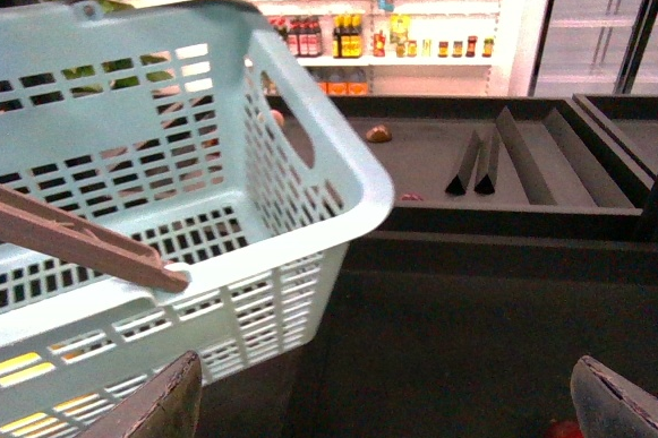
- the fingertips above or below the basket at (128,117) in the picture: below
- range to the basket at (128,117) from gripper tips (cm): 38.2
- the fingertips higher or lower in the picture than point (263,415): higher
